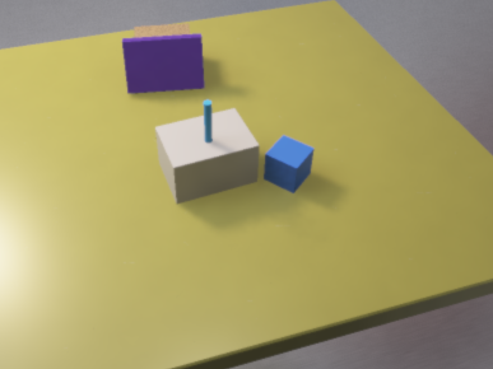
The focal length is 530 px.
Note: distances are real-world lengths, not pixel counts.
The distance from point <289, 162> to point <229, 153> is 0.072 m.
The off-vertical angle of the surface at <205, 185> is 0°.
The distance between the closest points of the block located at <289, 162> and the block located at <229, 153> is 0.009 m.
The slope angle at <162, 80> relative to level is 74°.
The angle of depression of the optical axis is 46°.
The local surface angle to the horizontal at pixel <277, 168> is 90°.
